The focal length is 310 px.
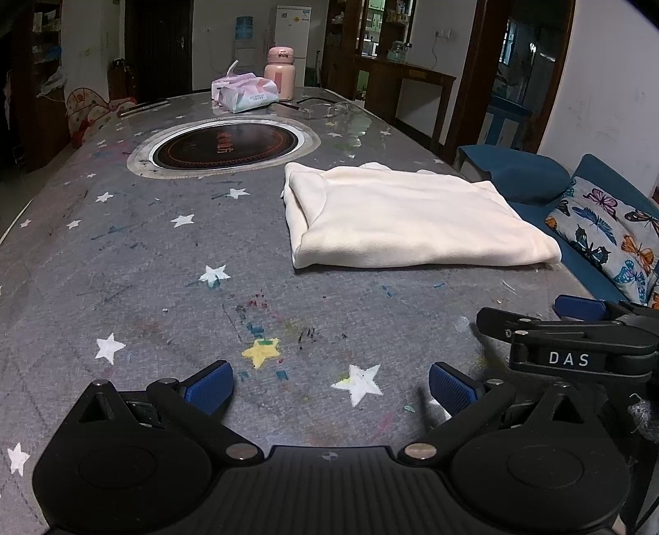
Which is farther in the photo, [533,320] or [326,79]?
[326,79]

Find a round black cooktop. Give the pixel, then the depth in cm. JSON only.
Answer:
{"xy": [225, 142], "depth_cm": 43.0}

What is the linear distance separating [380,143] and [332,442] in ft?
1.56

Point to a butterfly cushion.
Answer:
[609, 235]

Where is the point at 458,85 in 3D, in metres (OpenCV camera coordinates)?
(1.007, -1.624, 1.883)

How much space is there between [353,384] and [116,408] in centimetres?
12.5

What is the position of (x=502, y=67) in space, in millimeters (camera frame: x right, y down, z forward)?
(1900, -2465, 2320)

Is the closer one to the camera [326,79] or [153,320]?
[153,320]

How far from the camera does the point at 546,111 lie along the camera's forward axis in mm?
1286

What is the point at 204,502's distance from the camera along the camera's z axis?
4.2 cm

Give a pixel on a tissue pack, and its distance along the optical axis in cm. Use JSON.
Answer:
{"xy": [244, 92], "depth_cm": 54.2}

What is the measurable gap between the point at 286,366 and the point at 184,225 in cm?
17.4

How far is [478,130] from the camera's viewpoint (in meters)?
2.13

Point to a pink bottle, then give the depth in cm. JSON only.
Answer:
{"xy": [279, 73], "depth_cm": 60.8}

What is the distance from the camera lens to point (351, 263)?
8.86 inches

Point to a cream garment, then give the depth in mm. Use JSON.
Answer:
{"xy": [412, 218], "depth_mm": 248}

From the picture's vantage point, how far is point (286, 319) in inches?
7.63

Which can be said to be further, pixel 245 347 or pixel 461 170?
pixel 461 170

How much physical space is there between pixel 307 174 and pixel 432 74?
2.32m

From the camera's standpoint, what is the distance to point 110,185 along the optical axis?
31.2 cm

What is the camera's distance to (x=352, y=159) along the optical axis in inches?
15.79

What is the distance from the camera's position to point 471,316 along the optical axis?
0.21 metres

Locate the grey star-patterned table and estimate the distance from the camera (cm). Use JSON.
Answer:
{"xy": [143, 267], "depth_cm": 21.2}
